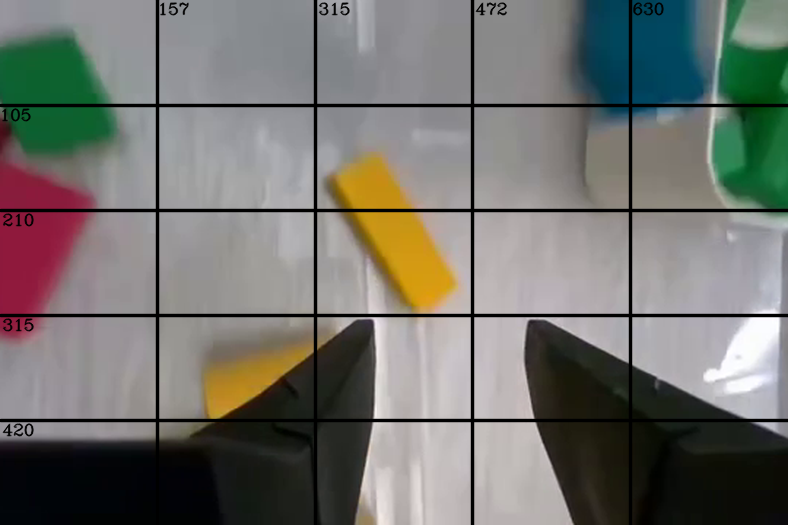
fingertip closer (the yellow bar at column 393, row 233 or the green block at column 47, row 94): yellow bar
